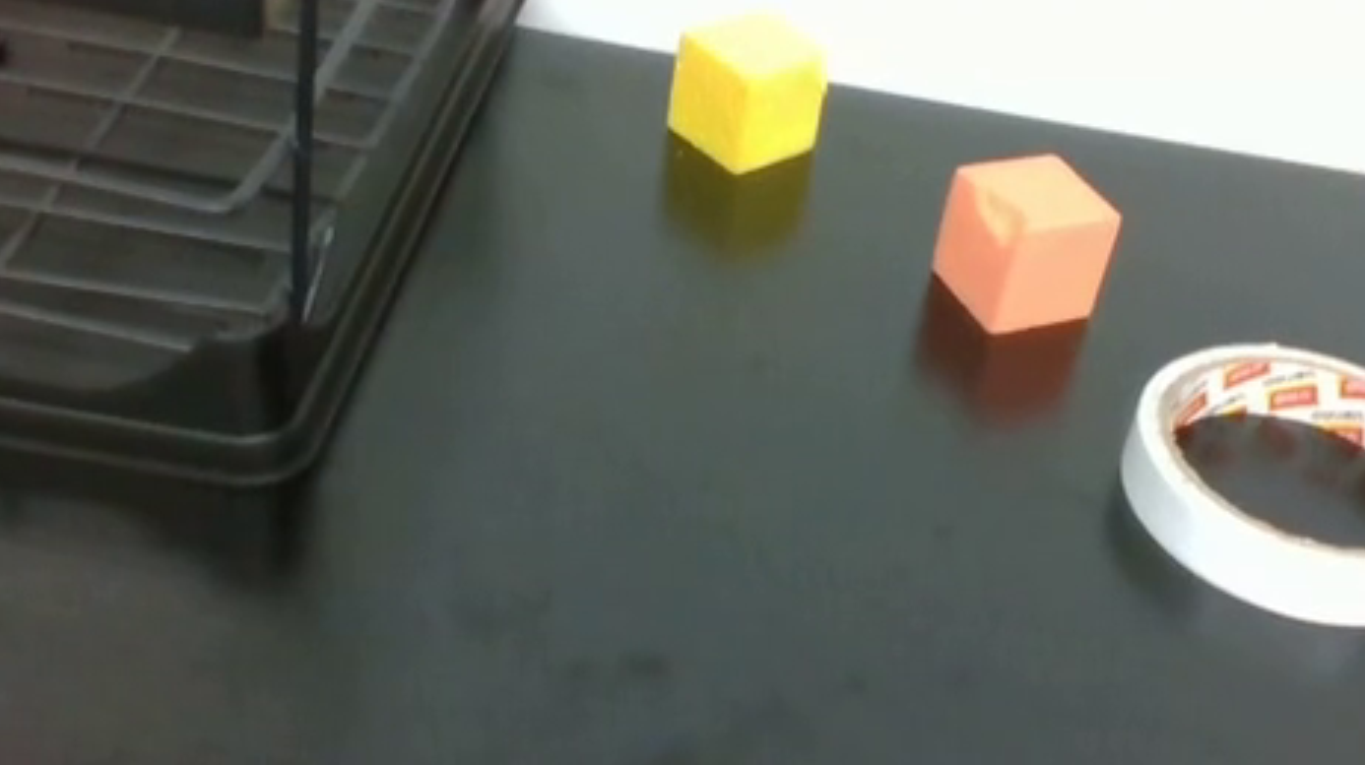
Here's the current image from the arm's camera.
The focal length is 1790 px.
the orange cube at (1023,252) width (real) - 0.05 metres
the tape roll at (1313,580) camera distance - 0.47 metres
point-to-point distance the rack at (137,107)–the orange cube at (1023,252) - 0.27 metres
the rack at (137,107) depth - 0.55 metres
